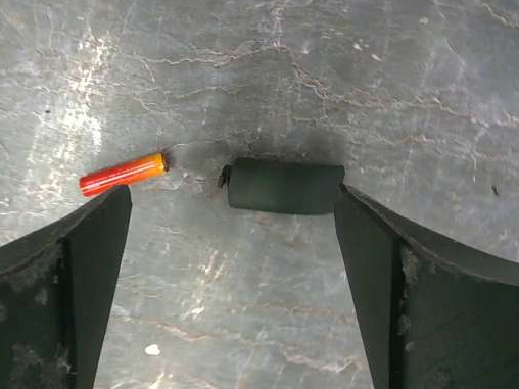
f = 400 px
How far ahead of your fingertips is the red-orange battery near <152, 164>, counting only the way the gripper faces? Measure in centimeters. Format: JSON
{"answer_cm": 3.3}
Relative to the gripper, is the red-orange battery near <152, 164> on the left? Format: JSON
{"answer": true}
